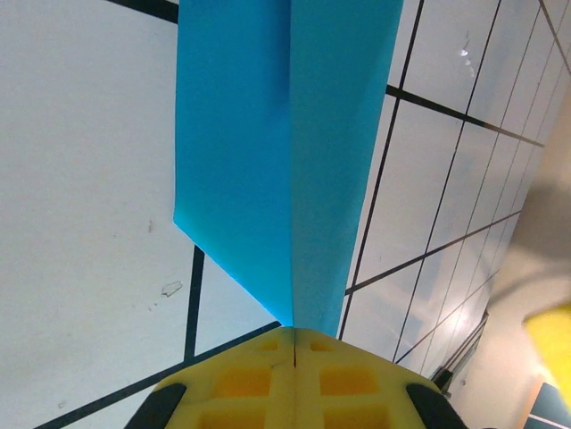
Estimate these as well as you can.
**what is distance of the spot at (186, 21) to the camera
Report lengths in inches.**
The spot at (186, 21) sits about 3.1 inches away.

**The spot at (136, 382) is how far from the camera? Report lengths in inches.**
It's about 4.0 inches away.

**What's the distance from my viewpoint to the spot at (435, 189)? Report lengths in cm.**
23.4 centimetres, roughly.

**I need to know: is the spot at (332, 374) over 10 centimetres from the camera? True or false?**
false

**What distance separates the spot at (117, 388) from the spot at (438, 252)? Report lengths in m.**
Close to 0.255 metres.

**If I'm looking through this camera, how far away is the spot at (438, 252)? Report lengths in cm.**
Its depth is about 28.6 centimetres.

